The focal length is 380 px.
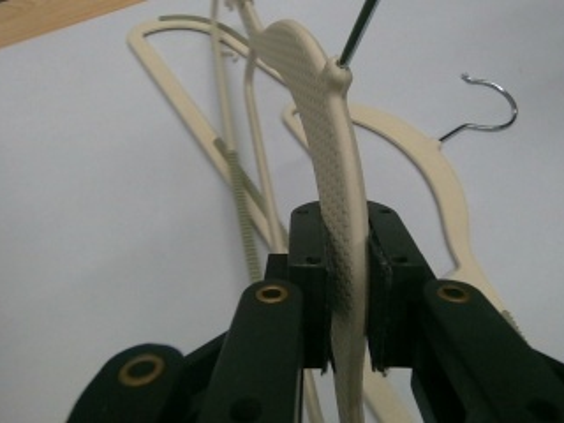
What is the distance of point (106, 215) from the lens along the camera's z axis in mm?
223

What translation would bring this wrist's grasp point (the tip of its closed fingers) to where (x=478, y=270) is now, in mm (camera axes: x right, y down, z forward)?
(91, 25, 89)

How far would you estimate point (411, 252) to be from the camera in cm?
7.9

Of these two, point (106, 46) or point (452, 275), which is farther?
point (106, 46)

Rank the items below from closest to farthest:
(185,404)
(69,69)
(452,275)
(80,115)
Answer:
(185,404) → (452,275) → (80,115) → (69,69)

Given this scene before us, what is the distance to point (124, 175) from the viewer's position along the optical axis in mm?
237

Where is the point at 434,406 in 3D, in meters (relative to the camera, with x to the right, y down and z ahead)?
(0.027, 0.034, 0.066)

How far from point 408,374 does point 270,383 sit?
0.15m

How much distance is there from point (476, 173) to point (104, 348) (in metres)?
0.23

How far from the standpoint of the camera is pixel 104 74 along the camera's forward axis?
0.28 m

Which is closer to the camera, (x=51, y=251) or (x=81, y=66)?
(x=51, y=251)

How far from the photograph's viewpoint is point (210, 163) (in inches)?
9.48

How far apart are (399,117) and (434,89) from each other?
0.04 metres

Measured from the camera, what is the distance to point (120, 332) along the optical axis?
19.1 cm

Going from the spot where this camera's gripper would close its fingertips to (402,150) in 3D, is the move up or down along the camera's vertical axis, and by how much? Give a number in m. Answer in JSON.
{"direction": "up", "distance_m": 0.047}

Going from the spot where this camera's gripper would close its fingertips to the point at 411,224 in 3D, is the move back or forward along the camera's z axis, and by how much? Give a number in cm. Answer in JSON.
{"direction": "forward", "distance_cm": 10.5}

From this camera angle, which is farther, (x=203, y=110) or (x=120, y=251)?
(x=203, y=110)

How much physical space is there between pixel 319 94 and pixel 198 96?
7.80 inches

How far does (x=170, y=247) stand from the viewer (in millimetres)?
213

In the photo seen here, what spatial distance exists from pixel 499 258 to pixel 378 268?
0.16 metres

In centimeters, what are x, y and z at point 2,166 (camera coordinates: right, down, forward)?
(-17.1, -2.8, 24.2)

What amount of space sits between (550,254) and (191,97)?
0.806 ft

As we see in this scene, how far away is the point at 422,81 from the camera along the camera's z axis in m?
0.28

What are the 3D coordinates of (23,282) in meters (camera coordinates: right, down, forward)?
(-0.134, 0.037, 0.205)

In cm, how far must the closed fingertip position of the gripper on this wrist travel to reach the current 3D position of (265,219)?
10.9

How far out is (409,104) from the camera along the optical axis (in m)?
0.26

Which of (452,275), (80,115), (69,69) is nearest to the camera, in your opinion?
(452,275)
